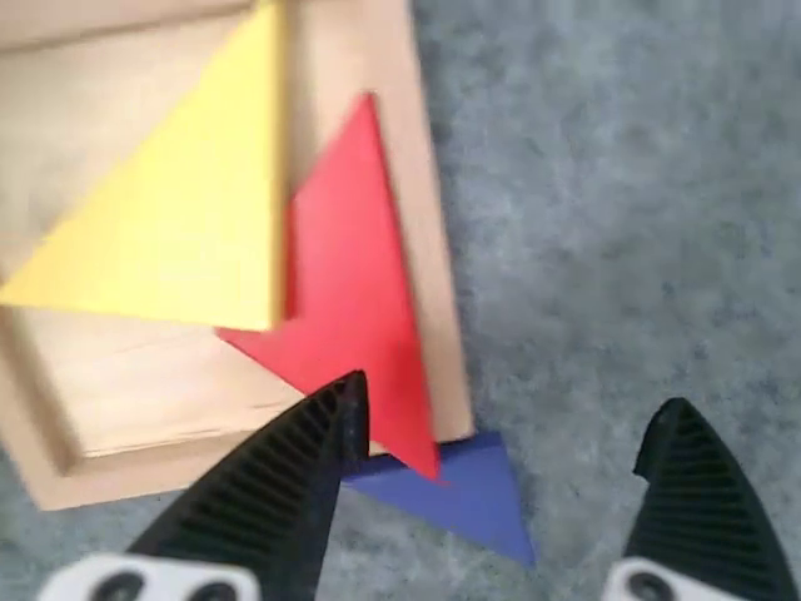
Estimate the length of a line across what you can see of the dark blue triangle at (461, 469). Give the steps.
Real size ≈ 3.2 cm
Edge pixels: (436, 526), (477, 434)
Size in pixels = √((477 − 436)² + (526 − 434)²) = 101 px
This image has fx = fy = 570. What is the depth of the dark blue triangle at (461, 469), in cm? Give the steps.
Distance from the camera = focal length × real size / size in pixels = 570 × 3.2 / 101 = 18.1 cm
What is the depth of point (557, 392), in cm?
17.2
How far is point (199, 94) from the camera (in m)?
0.13
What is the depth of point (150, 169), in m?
0.14
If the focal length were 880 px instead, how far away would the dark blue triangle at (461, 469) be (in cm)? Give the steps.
Distance from the camera = focal length × real size / size in pixels = 880 × 3.2 / 101 = 27.9 cm
